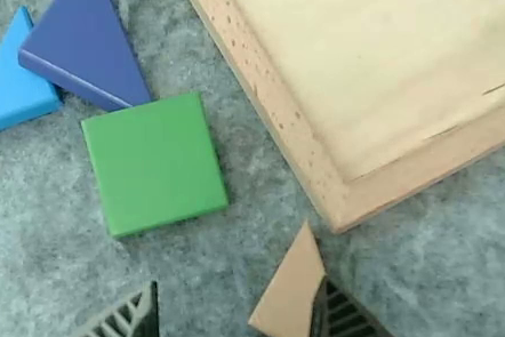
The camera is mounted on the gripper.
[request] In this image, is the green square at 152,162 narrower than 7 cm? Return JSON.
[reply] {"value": true}
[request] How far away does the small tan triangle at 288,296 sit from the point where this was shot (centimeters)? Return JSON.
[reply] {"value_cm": 13.2}
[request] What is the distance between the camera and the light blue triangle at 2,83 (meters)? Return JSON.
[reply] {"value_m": 0.148}
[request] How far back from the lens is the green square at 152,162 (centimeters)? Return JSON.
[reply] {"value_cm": 13.1}
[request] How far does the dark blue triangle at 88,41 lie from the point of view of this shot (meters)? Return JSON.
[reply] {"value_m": 0.145}
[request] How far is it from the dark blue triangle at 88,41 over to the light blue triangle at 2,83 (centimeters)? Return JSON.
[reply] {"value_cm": 2.7}
